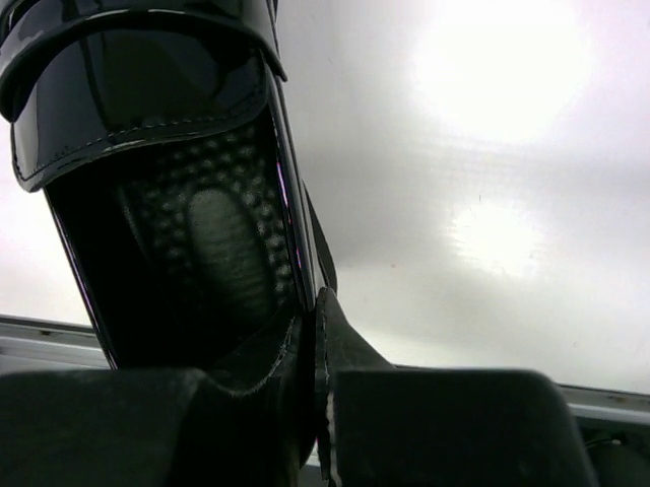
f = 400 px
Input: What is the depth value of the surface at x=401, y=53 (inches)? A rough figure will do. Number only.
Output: 9
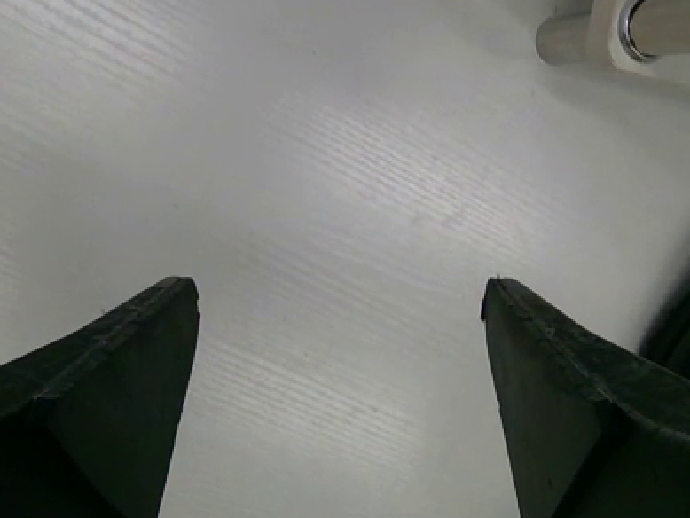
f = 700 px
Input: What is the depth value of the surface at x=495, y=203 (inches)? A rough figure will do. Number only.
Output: 14
